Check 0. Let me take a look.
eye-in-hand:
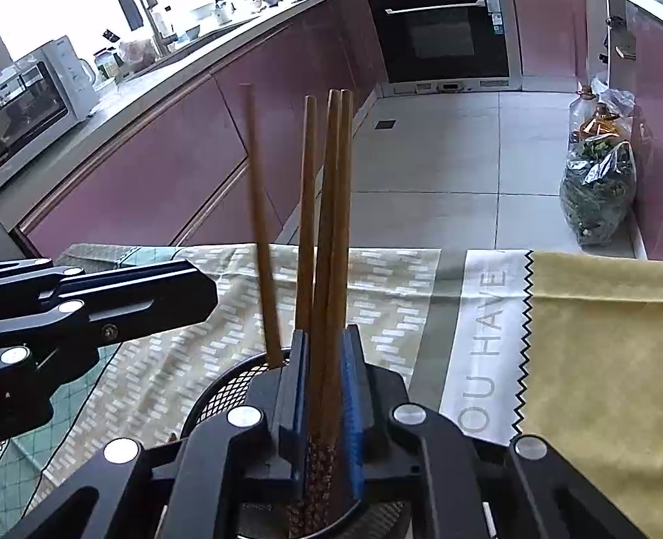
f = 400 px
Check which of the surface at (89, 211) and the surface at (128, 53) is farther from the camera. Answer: surface at (128, 53)
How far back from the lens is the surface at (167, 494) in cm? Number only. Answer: 6.7
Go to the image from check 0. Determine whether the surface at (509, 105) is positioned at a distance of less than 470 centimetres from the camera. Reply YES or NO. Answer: YES
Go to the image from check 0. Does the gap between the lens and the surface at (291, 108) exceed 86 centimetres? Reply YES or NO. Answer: YES
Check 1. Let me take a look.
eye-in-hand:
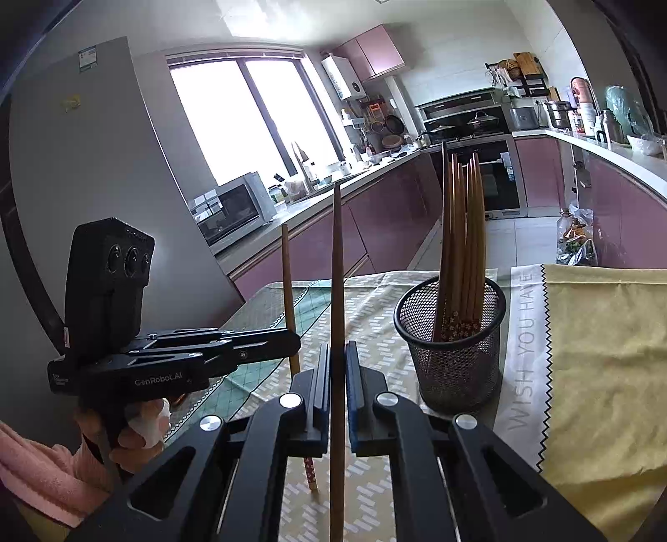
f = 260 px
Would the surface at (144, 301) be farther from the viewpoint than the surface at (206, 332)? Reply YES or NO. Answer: YES
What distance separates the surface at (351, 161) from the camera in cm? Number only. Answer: 229.0
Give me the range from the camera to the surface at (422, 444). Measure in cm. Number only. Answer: 5.9
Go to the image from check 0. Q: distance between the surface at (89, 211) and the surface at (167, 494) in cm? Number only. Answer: 85.7
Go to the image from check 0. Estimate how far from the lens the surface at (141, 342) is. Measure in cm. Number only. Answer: 34.1
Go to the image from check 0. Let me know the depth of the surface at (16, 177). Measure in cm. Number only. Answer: 72.6
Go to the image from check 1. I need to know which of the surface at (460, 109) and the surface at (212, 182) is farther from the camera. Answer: surface at (460, 109)
